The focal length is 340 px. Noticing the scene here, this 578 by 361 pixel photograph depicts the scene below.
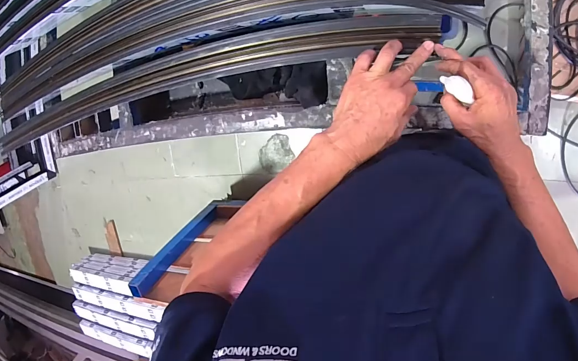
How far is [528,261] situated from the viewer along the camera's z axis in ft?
0.652

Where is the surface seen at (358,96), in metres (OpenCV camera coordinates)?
(0.075, -0.096, 0.371)

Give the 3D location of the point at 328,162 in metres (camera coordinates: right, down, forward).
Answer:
(0.042, -0.019, 0.364)

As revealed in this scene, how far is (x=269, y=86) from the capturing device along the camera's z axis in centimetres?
65.6

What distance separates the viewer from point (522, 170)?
0.329 meters

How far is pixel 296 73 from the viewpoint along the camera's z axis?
0.608 metres

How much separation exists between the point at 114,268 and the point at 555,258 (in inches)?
87.42

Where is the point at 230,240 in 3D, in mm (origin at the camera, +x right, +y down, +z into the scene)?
(-67, 64, 369)

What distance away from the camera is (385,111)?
357 mm

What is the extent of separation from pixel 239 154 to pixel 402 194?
4.296 ft

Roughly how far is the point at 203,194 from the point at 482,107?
5.054 ft

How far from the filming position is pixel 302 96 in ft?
1.779

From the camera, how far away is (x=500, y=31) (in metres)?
1.037

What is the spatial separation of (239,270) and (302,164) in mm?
133

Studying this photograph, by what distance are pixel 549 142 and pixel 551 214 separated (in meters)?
1.105

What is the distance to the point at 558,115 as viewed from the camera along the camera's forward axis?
1.044 metres

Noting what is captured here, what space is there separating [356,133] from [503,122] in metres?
0.174

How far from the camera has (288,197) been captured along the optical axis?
14.36 inches
